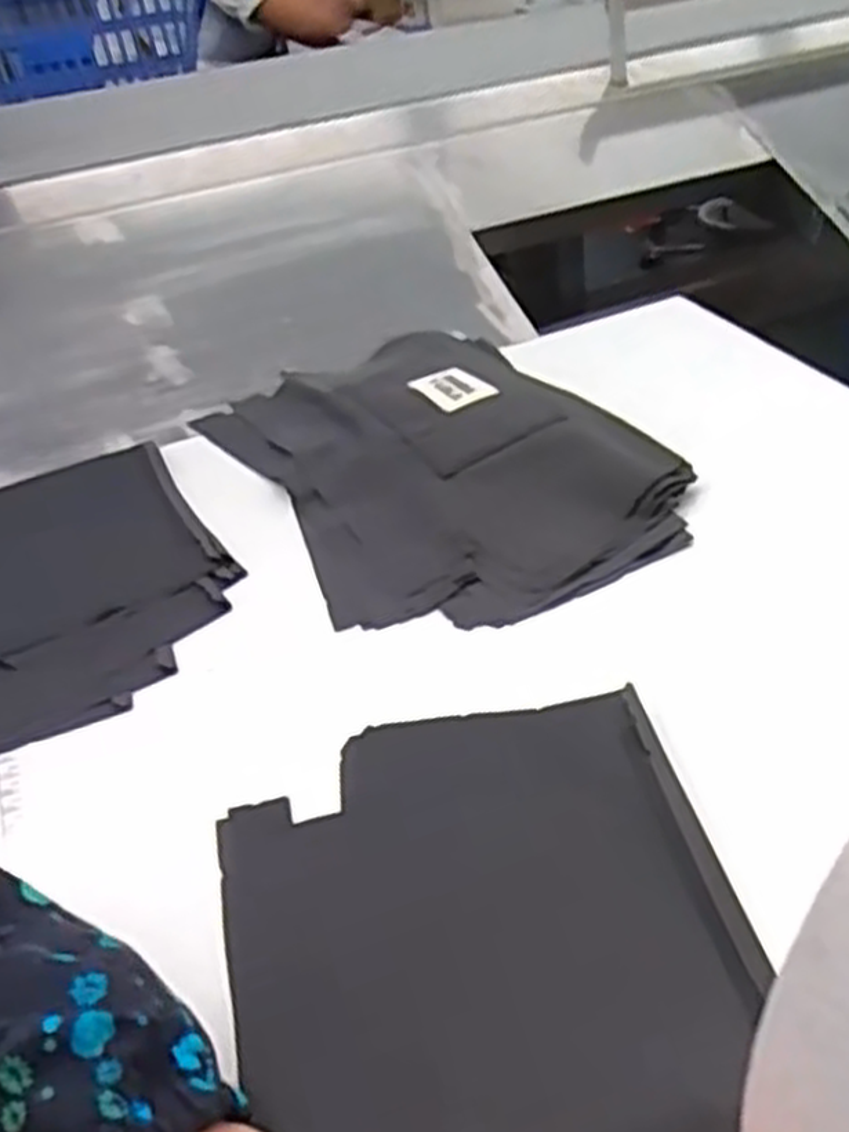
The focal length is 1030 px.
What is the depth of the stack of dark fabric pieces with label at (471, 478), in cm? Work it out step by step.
Endpoints: (224, 452), (680, 455)
Real size ≈ 25.4 cm
Apparent size = √((680 - 224)² + (455 - 452)²) = 456 px
Depth = focal length · real size / apparent size = 1030 · 25.4 / 456 = 57.4 cm
